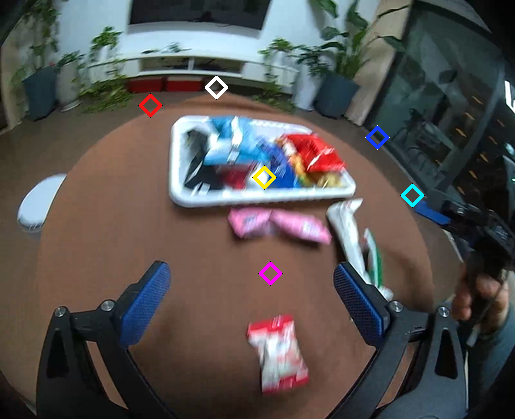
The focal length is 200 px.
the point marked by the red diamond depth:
5 feet
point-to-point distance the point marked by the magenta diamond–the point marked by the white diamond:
7 feet
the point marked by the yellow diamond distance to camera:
1 foot
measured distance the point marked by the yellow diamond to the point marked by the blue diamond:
9 feet
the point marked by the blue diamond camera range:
8 feet
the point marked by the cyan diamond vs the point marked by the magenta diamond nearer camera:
the point marked by the magenta diamond
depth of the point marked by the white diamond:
6 feet
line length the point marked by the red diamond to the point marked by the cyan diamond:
9 feet
